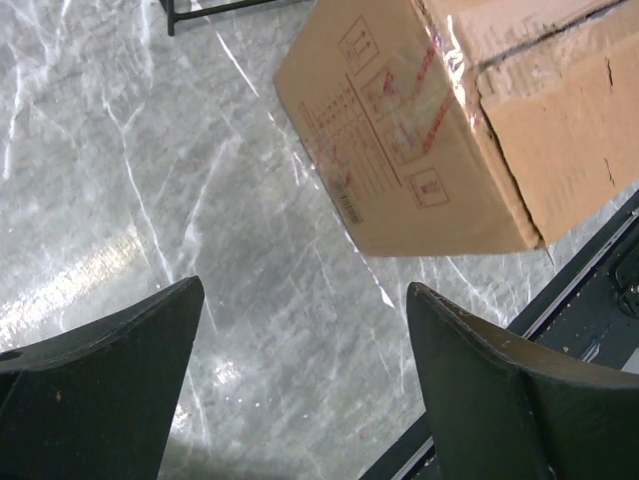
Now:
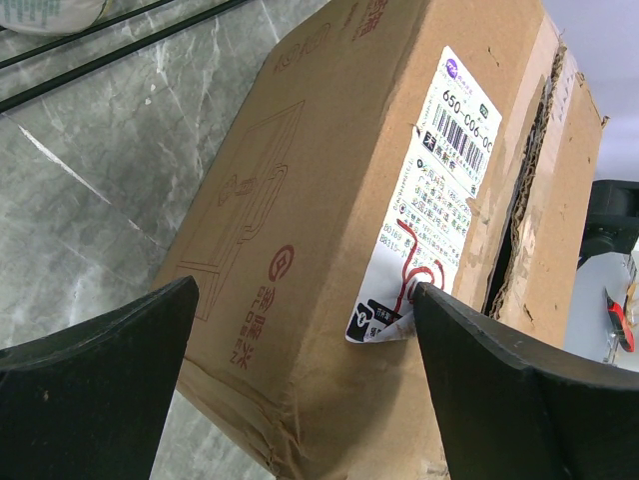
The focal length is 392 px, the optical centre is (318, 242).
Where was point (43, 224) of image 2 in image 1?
[213, 97]
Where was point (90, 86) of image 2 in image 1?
[265, 16]
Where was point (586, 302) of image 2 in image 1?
out of view
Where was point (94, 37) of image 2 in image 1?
out of view
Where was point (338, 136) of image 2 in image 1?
out of view
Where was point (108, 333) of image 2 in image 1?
on the gripper
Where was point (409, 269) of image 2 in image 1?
moved
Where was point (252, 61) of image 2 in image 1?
hidden
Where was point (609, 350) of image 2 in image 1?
out of view
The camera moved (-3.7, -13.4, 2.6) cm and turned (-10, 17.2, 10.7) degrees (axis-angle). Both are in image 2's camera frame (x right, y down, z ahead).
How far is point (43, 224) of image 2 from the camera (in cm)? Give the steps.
Same point in image 1: (213, 97)
Lens distortion: small
Corrected for the turn = (213, 97) rotated by (10, -17.2, -10.7) degrees = (13, 22)
Parallax in y = 22 - 224 = -202 px
Pixels from centre = 22 - 242 = -220 px
Depth = (focal length * move down - pixels from centre * move ahead) / parallax = (392 * (-13.4) - (-220) * 2.6) / (-202) = (-5252.8 - (-572)) / (-202) = -4680.8 / (-202) = 23.2 cm
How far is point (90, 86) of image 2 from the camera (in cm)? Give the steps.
Same point in image 1: (265, 16)
Lens distortion: small
Corrected for the turn = (265, 16) rotated by (10, -17.2, -10.7) degrees = (57, -92)
Parallax in y = -92 - 86 = -178 px
Pixels from centre = -92 - 242 = -334 px
Depth = (focal length * move down - pixels from centre * move ahead) / parallax = (392 * (-13.4) - (-334) * 2.6) / (-178) = (-5252.8 - (-868.4)) / (-178) = -4384.4 / (-178) = 24.6 cm
